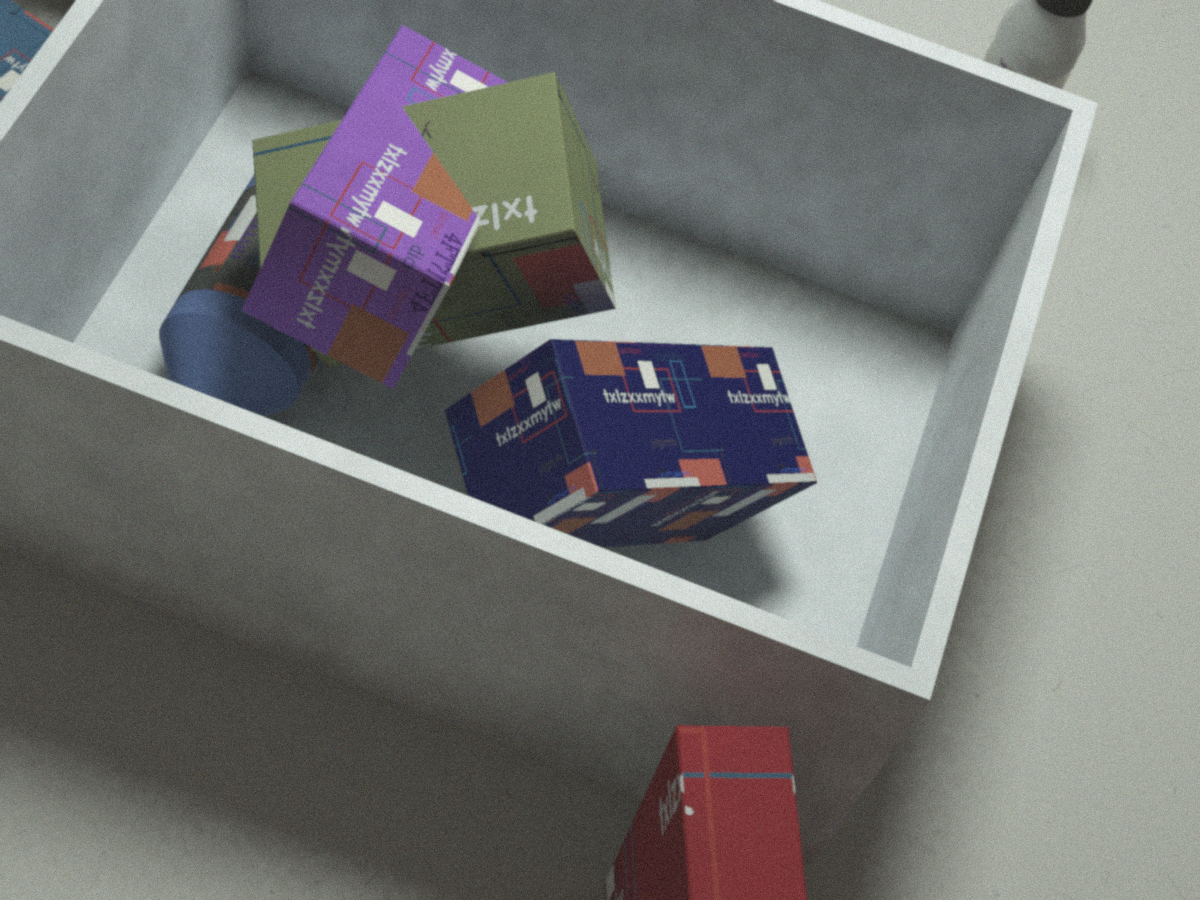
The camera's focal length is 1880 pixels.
<question>Is point 348,237 at a shallower depth than point 962,24? (yes/no)</question>
<answer>yes</answer>
<question>distance camera the box near 373,222</question>
<answer>70.1 centimeters</answer>
<question>how about point 451,241, is it farther than 40 centimeters from the camera
(yes/no)</question>
<answer>yes</answer>
<question>Please report the distance between the lens and point 726,577.</question>
<answer>84.7 centimeters</answer>
<question>how far between point 348,237 and the box near 373,222</question>
<answer>1.3 centimeters</answer>
<question>Could you tell me how far apart point 55,871 and point 726,577 really are?</question>
<answer>31.1 centimeters</answer>
